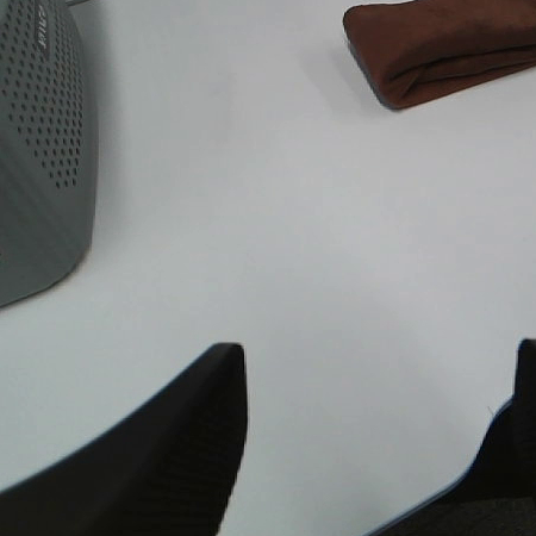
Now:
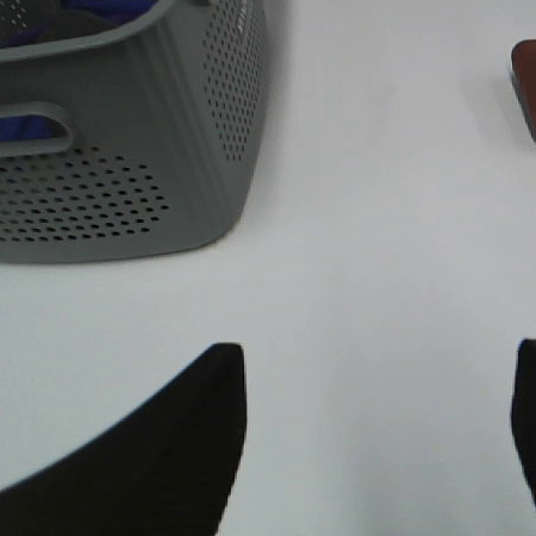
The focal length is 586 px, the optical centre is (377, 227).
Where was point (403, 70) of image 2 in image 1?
[238, 57]
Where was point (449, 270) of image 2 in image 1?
[324, 250]
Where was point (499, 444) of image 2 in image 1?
[402, 405]
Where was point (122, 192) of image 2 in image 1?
out of view
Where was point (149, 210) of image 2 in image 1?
out of view
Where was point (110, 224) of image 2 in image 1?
out of view
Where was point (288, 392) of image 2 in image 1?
hidden
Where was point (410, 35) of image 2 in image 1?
[238, 19]
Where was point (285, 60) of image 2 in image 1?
[108, 67]
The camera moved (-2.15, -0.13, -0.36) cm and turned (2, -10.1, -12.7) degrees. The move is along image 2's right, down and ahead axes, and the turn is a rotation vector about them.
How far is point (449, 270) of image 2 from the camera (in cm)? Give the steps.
In image 1: (324, 250)
Lens distortion: small
Corrected for the turn = (324, 250) rotated by (-2, 10.1, 12.7) degrees = (421, 270)
Shift in x = 421 - 449 = -28 px
Pixels from centre = 421 - 377 = 44 px
Depth = (focal length * move right - pixels from centre * move ahead) / shift = (586 * (-2.15) - 44 * (-0.36)) / (-28) = (-1259.9 - (-15.84)) / (-28) = -1244.06 / (-28) = 44.4 cm
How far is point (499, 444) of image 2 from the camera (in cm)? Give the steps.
In image 1: (402, 405)
Lens distortion: small
Corrected for the turn = (402, 405) rotated by (-2, 10.1, 12.7) degrees = (464, 444)
Shift in x = 464 - 499 = -35 px
Pixels from centre = 464 - 377 = 87 px
Depth = (focal length * move right - pixels from centre * move ahead) / shift = (586 * (-2.15) - 87 * (-0.36)) / (-35) = (-1259.9 - (-31.32)) / (-35) = -1228.58 / (-35) = 35.1 cm
